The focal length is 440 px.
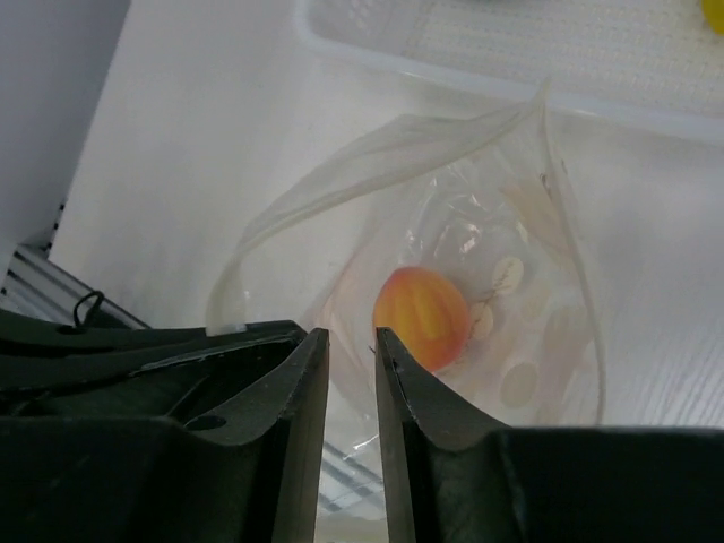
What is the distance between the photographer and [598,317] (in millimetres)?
322

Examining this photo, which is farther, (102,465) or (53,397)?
(53,397)

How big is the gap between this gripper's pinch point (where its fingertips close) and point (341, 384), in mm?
270

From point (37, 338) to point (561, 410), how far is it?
1.065 feet

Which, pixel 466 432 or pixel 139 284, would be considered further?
pixel 139 284

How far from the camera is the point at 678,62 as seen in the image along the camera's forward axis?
31.1cm

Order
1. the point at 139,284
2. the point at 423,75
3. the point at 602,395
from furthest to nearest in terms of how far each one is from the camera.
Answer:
the point at 139,284 > the point at 602,395 > the point at 423,75

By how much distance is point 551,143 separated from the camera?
34.6 cm

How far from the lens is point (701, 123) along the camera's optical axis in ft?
0.721

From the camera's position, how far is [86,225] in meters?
0.585

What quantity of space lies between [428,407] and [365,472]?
0.341 meters

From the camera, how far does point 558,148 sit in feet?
1.127

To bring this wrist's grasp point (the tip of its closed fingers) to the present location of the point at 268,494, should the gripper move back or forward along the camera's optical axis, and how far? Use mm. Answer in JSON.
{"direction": "back", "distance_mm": 94}

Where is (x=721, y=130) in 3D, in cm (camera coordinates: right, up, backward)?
(17.7, 7.1, -21.6)

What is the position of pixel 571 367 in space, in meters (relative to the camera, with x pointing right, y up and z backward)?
(0.156, -0.068, -0.327)

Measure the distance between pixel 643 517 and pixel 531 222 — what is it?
34.3cm

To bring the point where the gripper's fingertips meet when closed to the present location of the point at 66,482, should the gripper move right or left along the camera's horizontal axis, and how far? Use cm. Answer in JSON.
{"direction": "left", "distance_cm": 1.7}

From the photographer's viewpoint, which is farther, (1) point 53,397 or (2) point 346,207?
(2) point 346,207

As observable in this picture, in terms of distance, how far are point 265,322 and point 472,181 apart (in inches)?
10.29

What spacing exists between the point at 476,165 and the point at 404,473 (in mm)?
335

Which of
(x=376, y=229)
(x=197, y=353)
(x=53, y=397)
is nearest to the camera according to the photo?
(x=53, y=397)

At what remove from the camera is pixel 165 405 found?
0.459 ft

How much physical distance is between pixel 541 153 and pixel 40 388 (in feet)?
1.143

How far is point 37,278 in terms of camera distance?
2.034 feet

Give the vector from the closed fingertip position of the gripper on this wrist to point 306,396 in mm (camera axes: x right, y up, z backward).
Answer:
(-8, -4, 59)

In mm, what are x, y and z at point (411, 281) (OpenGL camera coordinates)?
(36, -4, -321)

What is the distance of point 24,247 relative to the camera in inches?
25.39
